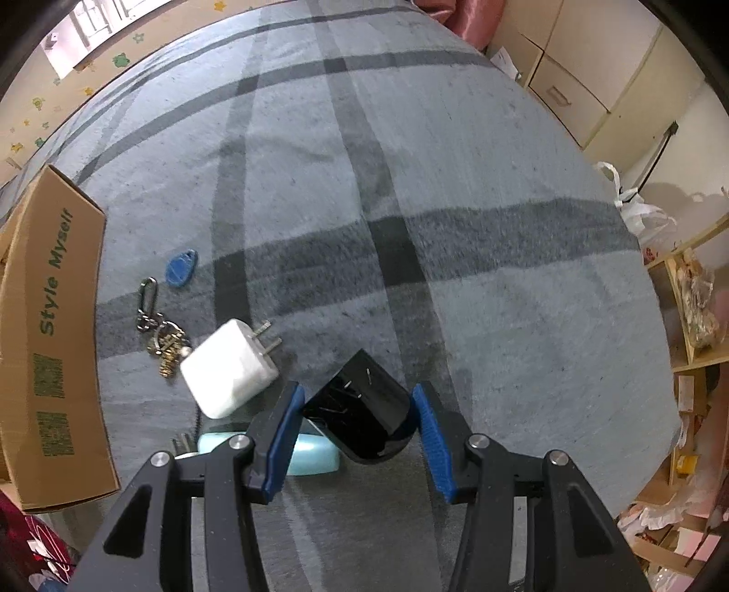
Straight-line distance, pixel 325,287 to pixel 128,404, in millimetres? 187
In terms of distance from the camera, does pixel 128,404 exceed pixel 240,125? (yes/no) No
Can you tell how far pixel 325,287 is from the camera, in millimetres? 175
